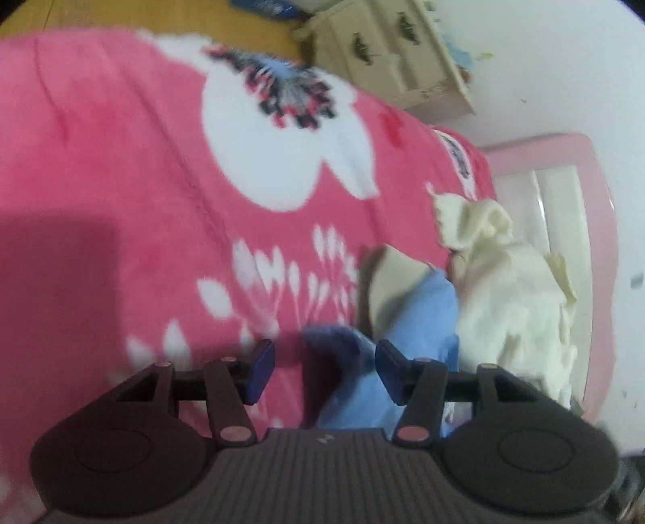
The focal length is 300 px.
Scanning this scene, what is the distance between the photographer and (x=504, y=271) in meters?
0.379

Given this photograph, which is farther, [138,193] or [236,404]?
[138,193]

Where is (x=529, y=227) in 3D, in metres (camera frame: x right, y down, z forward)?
(0.790, -0.169, 0.933)

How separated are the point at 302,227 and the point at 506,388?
5.69 inches

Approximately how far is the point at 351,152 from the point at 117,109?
190 millimetres

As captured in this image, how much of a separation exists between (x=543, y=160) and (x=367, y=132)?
3.278ft

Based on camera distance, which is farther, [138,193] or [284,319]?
[284,319]

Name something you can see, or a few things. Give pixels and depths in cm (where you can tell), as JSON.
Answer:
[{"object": "beige garment", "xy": [386, 278], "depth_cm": 22.6}, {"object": "light blue garment", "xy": [427, 318]}, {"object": "pink flowered bedspread", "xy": [121, 169], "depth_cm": 9.8}, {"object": "cream drawer chest", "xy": [386, 52], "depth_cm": 75.0}, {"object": "pink-framed headboard", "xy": [564, 189], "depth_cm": 81.2}, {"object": "cream-white knit garment", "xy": [512, 298], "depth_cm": 36.1}]

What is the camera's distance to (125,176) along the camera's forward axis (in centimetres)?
10.0

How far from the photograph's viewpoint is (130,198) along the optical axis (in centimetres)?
10.2

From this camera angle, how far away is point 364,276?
0.232 m

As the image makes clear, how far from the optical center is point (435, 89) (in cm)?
72.4

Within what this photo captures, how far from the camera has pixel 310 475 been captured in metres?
0.046

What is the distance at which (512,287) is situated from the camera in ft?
1.204

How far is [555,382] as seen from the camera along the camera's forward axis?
0.365 metres

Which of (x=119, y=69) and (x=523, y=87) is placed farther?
(x=523, y=87)

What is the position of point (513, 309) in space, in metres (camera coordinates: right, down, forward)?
(0.271, 0.055, 0.360)

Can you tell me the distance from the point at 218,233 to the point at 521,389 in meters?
0.140
